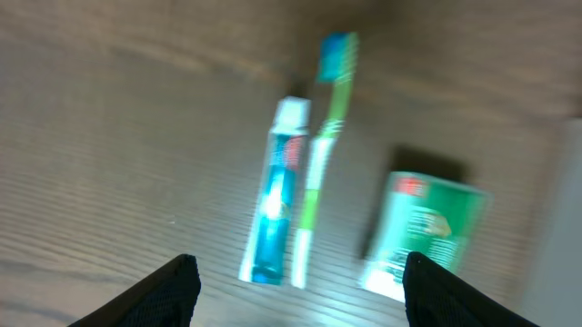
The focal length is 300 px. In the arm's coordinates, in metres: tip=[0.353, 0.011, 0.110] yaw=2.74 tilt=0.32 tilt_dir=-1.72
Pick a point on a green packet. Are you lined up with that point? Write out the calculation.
Green packet: pixel (433, 209)
Where the gripper would land: (305, 185)
Error right in the image ≈ 0.080 m
Error up in the image ≈ -0.006 m
Image right, in the arm's axes = (cos(yaw), sin(yaw)) = (cos(2.74), sin(2.74)) = (-0.920, 0.391)
Image up, in the arm's axes = (-sin(yaw), cos(yaw)) = (-0.391, -0.920)
Move = error right × image right + error up × image up = 0.080 × (-0.920, 0.391) + (-0.006) × (-0.391, -0.920) = (-0.071, 0.037) m
Target = tip + move = (0.353, 0.011) + (-0.071, 0.037) = (0.282, 0.048) m
Distance to move = √((-0.071)² + 0.037²) = 0.080 m
Lined up (within 0.02 m)? 0.080 ≥ 0.02, so no
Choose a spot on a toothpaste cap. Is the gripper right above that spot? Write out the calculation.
Toothpaste cap: pixel (292, 116)
Where the gripper would land: (305, 185)
Error right in the image ≈ -0.009 m
Error up in the image ≈ 0.049 m
Image right, in the arm's axes = (cos(yaw), sin(yaw)) = (cos(2.74), sin(2.74)) = (-0.920, 0.391)
Image up, in the arm's axes = (-sin(yaw), cos(yaw)) = (-0.391, -0.920)
Move = error right × image right + error up × image up = -0.009 × (-0.920, 0.391) + 0.049 × (-0.391, -0.920) = (-0.011, -0.049) m
Target = tip + move = (0.353, 0.011) + (-0.011, -0.049) = (0.342, -0.038) m
Distance to move = √((-0.011)² + (-0.049)²) = 0.050 m
Lined up (within 0.02 m)? 0.050 ≥ 0.02, so no
